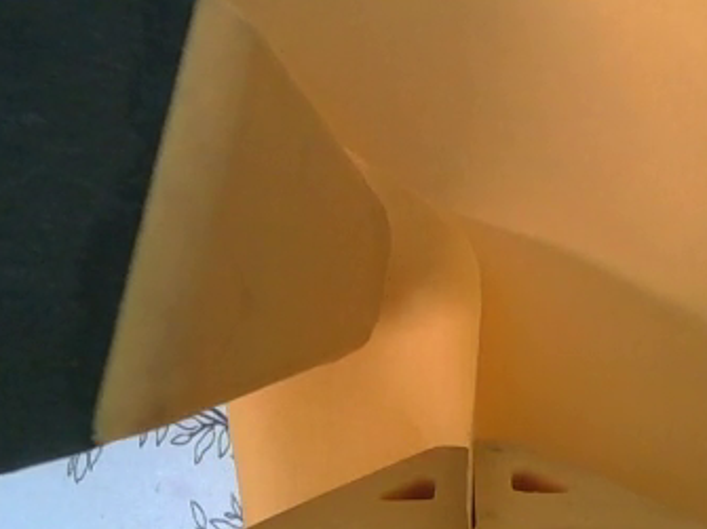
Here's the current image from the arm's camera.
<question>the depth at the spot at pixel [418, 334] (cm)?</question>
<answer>10.2 centimeters.</answer>
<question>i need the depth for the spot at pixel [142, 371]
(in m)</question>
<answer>0.062 meters.</answer>
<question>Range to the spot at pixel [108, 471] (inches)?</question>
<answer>5.0 inches.</answer>
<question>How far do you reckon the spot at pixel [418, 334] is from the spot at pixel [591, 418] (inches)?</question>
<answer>0.9 inches.</answer>
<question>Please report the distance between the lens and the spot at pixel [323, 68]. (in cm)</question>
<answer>11.1 centimeters.</answer>
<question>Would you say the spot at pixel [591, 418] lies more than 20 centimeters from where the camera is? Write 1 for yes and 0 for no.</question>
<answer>0</answer>
